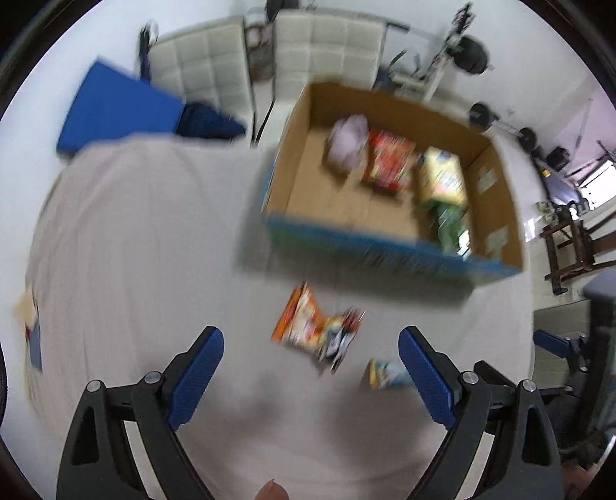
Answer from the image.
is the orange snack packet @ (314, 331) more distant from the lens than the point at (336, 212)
No

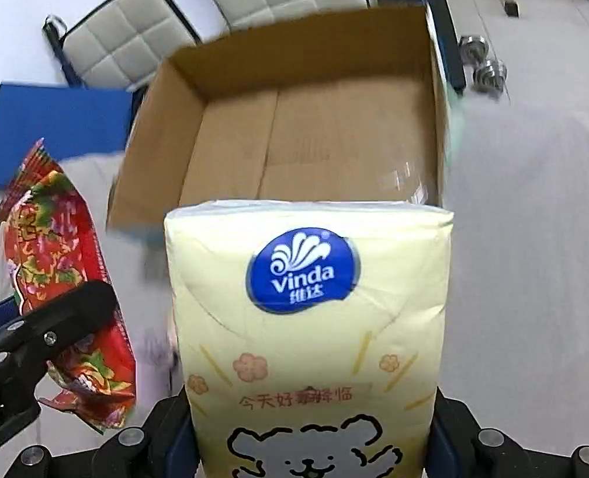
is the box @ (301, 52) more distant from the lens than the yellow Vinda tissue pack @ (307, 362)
Yes

